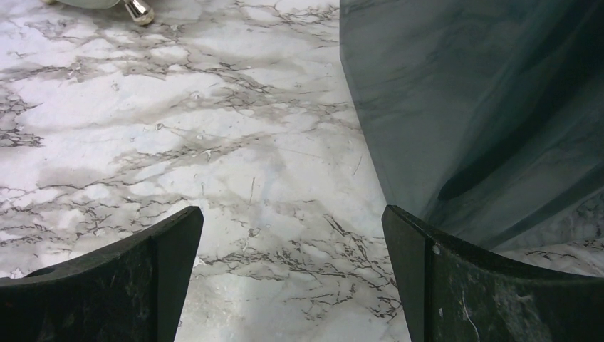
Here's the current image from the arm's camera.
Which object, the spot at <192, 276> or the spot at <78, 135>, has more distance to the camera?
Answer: The spot at <78, 135>
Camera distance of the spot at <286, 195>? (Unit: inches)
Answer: 9.1 inches
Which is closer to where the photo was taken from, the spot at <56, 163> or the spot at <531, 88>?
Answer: The spot at <531, 88>
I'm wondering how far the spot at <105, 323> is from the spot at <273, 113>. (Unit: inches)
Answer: 8.6 inches
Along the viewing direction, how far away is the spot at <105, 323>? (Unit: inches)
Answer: 3.0 inches
